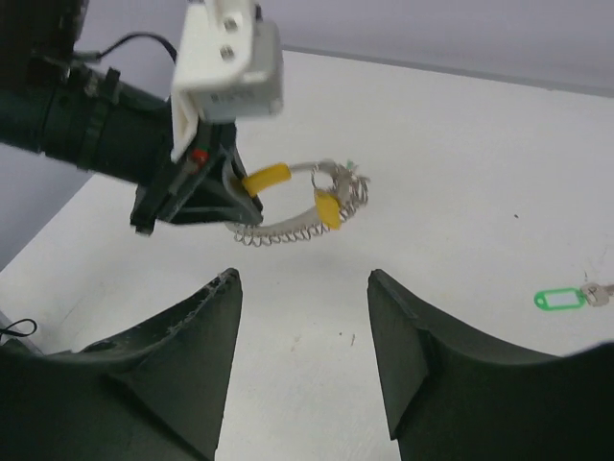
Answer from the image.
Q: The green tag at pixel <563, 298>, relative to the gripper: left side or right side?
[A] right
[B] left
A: A
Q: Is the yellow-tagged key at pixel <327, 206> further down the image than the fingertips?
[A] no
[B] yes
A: A
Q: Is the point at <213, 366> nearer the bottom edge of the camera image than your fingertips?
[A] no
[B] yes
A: B
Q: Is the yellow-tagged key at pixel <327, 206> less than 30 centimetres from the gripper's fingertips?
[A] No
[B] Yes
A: B
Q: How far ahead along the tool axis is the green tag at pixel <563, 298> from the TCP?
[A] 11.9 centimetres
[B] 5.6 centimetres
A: A
